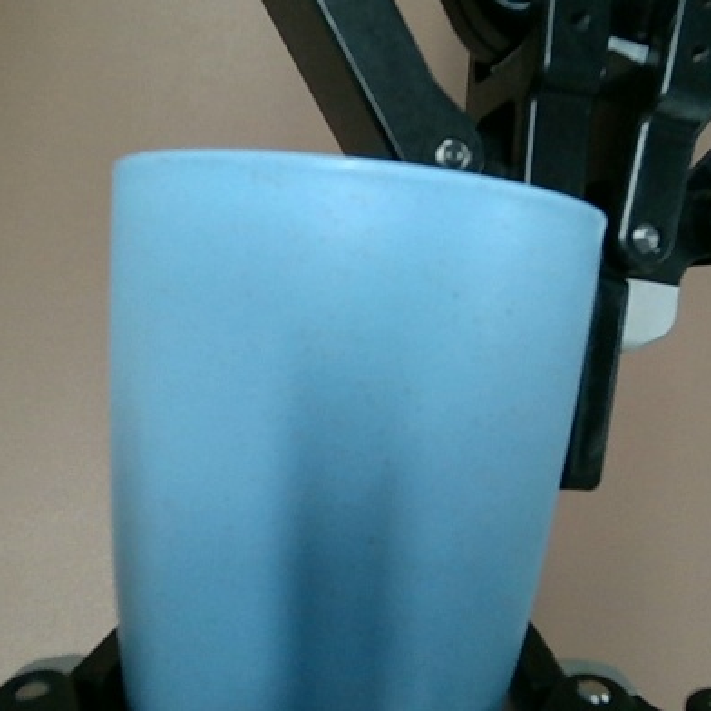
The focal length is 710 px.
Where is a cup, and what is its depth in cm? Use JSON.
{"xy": [350, 334], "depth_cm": 8.6}
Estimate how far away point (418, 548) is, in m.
0.09
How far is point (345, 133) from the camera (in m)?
0.15
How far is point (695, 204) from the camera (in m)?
0.15
